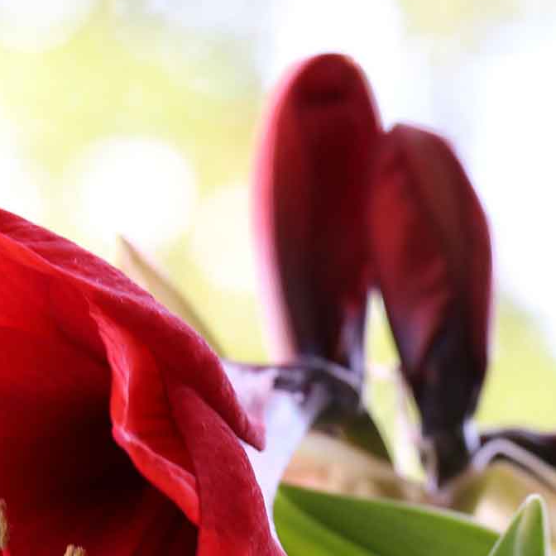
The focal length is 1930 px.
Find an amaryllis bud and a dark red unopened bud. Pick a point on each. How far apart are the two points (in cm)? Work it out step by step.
Amaryllis bud: pixel (433, 275), depth: about 47.2 cm
Dark red unopened bud: pixel (316, 212), depth: about 48.8 cm
Gap across the image: about 3.2 cm
Depth gap = 48.8 - 47.2 = 1.6 cm
Straight-line distance = sqrt(gap across the image^2 + depth gap^2) = sqrt(3.2^2 + 1.6^2) = 3.6 cm
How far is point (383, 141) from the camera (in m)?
0.482
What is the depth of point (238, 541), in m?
0.332
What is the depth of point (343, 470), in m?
0.458
